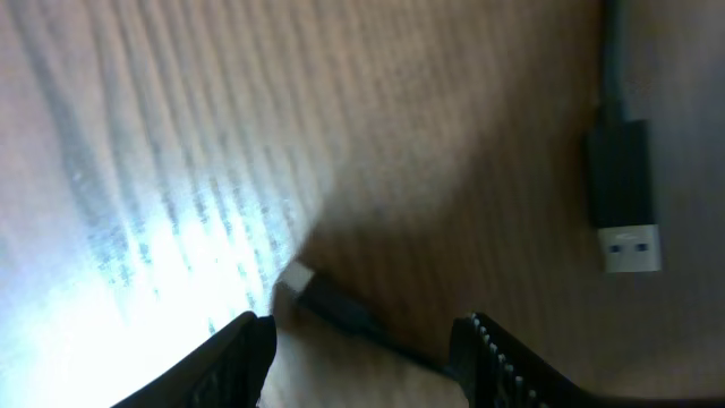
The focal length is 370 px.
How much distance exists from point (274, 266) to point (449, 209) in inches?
2.03

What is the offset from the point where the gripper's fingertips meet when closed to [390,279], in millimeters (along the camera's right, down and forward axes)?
(8, -12, 10)

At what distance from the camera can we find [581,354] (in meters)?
0.110

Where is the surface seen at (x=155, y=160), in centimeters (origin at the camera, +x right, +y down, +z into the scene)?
(-5.7, -1.2, 9.9)

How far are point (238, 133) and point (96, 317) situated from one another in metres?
0.066

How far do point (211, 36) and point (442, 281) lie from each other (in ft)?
0.301

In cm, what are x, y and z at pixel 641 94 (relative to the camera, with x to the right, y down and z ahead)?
(7.8, -3.1, 10.3)

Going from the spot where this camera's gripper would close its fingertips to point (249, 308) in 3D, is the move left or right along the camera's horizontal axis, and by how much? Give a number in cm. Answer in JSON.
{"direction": "left", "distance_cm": 3.2}

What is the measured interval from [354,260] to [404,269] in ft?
0.048

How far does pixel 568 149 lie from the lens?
0.339 ft

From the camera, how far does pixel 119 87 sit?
97 millimetres

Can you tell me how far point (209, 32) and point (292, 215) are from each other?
2.10 inches

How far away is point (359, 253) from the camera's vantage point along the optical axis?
4.09 inches

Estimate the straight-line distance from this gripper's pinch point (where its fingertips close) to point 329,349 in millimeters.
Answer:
17

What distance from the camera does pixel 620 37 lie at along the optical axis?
0.101 m

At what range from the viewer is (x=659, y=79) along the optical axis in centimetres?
10.3

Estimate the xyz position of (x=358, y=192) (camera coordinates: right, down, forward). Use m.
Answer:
(-0.002, -0.003, 0.102)

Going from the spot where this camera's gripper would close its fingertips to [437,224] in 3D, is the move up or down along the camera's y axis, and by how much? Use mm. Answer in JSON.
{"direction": "up", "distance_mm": 28}

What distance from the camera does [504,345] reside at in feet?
0.241

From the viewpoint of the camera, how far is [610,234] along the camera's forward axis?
0.346 feet

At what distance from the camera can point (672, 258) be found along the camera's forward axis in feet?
0.355

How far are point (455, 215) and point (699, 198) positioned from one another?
0.238 feet
